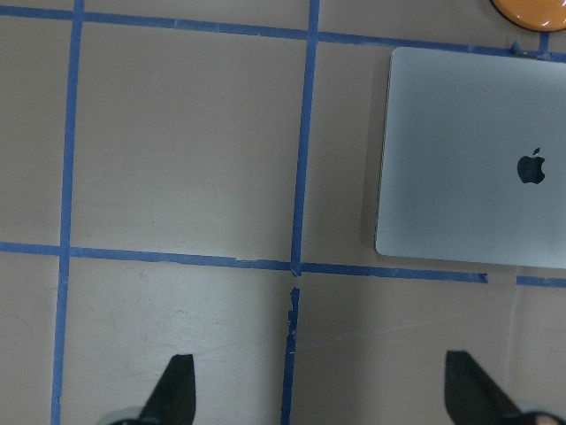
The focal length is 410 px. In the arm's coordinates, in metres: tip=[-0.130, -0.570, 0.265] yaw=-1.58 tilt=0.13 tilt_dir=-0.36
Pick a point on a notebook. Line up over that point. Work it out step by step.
Notebook: pixel (472, 183)
Going straight down, the gripper lands at: (288, 270)
Offset right in the image: about 0.193 m
Offset up in the image: about 0.089 m
Image right, in the arm's axes = (cos(yaw), sin(yaw)) = (cos(-1.58), sin(-1.58)) = (-0.009, -1.000)
Image up, in the arm's axes = (-sin(yaw), cos(yaw)) = (1.000, -0.009)
Move = offset right * image right + offset up * image up = 0.193 * (-0.009, -1.000) + 0.089 * (1.000, -0.009) = (0.087, -0.194) m
Goal = tip + move = (-0.130, -0.570) + (0.087, -0.194) = (-0.043, -0.764) m
Length of the move = sqrt(0.087^2 + (-0.194)^2) = 0.213 m
Lined up before the move (within 0.02 m)? 0.213 >= 0.02, so no
